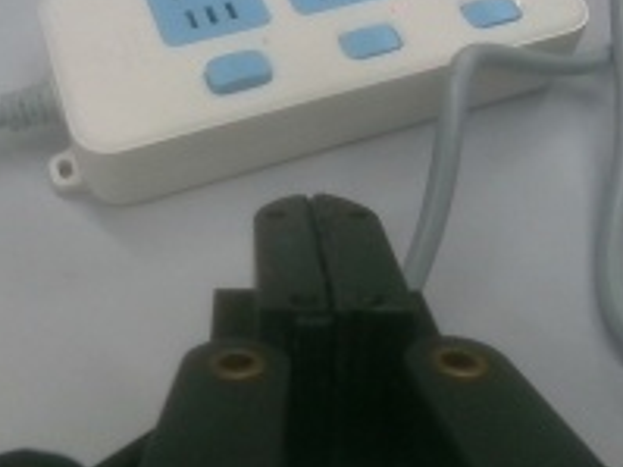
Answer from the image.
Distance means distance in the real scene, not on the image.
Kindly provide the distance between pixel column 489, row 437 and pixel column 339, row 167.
About 0.16m.
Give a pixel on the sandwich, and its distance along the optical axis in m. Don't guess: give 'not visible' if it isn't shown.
not visible
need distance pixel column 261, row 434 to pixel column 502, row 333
About 0.15m.
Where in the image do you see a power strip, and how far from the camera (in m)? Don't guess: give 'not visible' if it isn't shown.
column 317, row 51, 0.20m
